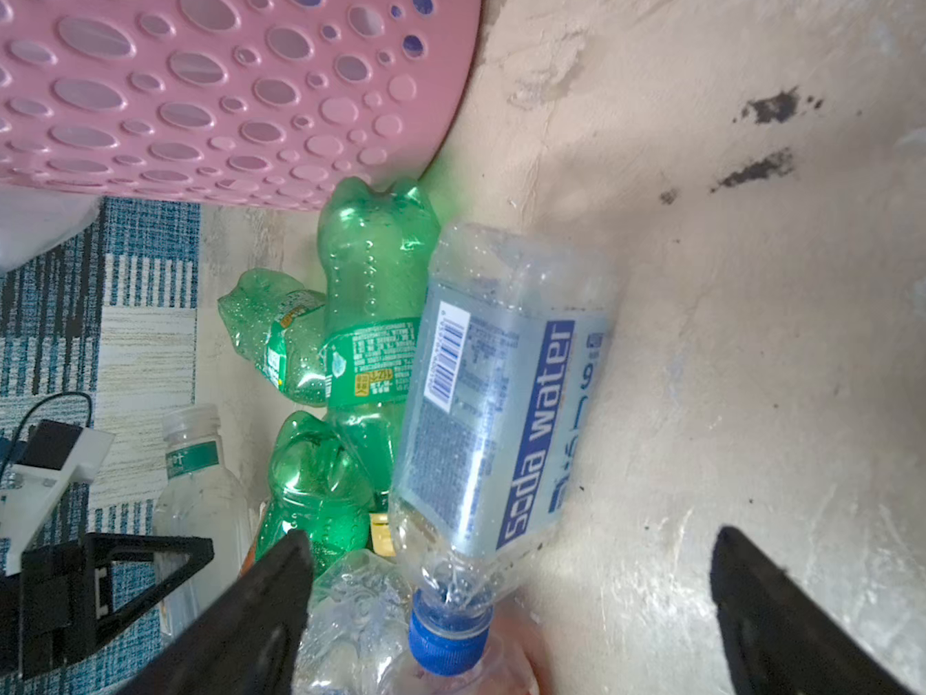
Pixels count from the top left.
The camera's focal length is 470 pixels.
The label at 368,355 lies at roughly 201 millimeters from the camera.
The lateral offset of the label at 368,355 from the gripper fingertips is 58 millimeters to the left.
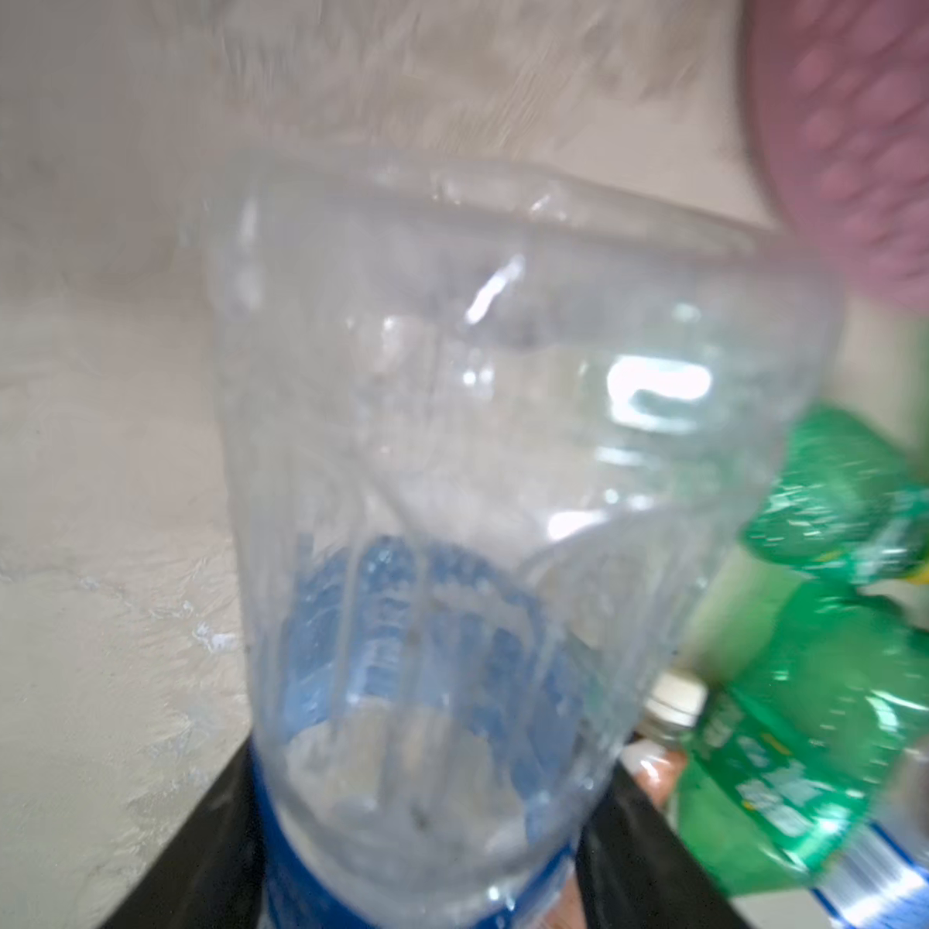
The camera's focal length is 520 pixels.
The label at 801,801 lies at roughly 201 millimeters from the camera.
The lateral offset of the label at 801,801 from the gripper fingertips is 149 millimeters to the right.
